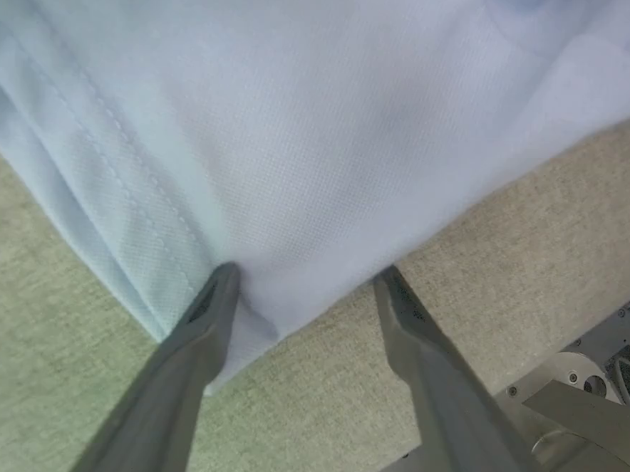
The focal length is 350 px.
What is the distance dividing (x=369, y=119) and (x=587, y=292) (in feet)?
0.322

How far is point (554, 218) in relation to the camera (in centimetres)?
11.3

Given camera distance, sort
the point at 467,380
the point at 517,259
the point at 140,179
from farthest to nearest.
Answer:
the point at 517,259, the point at 140,179, the point at 467,380

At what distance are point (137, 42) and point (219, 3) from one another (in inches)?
0.82

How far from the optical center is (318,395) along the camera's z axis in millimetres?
108

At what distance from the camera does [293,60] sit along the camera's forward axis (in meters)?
0.084

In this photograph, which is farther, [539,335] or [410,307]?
[539,335]

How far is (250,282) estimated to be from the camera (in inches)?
3.85

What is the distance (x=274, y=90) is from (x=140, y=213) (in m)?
0.044

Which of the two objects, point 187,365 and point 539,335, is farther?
point 539,335

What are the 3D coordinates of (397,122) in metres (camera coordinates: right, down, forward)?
(0.022, -0.030, 0.093)

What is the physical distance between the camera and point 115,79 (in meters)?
0.080

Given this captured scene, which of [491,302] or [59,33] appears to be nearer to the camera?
[59,33]

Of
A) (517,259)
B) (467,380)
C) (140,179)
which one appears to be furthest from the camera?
(517,259)

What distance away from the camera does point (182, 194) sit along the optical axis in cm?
8.8

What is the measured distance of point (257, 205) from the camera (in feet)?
0.295

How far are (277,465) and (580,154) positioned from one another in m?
0.138

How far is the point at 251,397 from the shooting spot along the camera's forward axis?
10.5cm

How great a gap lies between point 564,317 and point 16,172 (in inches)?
6.47

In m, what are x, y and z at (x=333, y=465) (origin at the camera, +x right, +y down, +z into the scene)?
(0.006, 0.072, 0.112)

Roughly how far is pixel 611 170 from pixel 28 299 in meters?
0.174

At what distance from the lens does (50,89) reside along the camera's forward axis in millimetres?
76

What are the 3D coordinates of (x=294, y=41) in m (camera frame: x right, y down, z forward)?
(-0.005, -0.047, 0.082)
